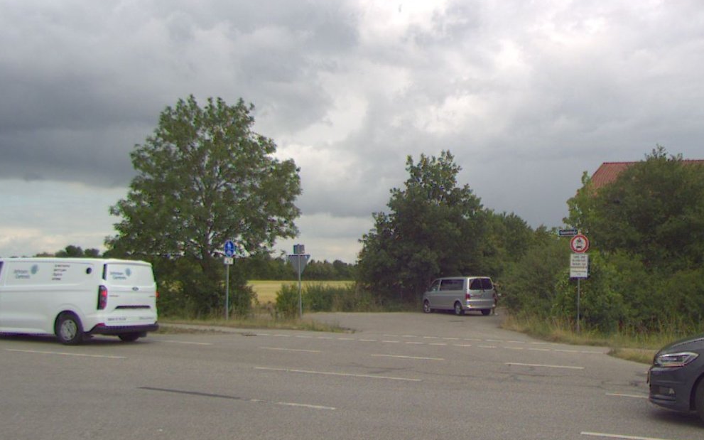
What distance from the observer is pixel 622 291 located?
2503 centimetres

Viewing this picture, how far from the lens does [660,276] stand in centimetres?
2427

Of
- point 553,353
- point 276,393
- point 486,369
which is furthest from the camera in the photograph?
point 553,353

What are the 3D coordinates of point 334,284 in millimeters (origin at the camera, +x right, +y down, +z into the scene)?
(-980, 3695, 41588)

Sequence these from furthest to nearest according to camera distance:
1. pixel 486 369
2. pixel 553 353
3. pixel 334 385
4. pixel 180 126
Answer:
pixel 180 126 → pixel 553 353 → pixel 486 369 → pixel 334 385

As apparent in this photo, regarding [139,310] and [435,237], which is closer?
[139,310]

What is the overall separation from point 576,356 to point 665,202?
636 inches

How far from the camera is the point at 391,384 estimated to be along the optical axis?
382 inches

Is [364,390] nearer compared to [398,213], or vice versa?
[364,390]

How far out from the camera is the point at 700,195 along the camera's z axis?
28813 millimetres

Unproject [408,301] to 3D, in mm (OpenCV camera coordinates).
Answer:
(3398, 4630, 41425)

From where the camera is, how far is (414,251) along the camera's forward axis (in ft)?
128

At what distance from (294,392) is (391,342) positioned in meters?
8.12

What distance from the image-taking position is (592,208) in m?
29.0

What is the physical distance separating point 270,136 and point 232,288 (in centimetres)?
610

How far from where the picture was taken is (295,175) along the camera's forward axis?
102 feet

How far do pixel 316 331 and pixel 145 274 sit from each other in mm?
6042

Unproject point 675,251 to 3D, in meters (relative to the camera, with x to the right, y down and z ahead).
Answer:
(12.80, 1.15, 26.53)

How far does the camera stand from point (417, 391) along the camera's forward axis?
9.26 metres

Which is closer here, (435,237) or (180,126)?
(180,126)

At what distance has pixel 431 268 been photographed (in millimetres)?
42968

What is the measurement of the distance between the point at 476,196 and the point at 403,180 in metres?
4.49

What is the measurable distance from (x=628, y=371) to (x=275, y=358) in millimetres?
6547
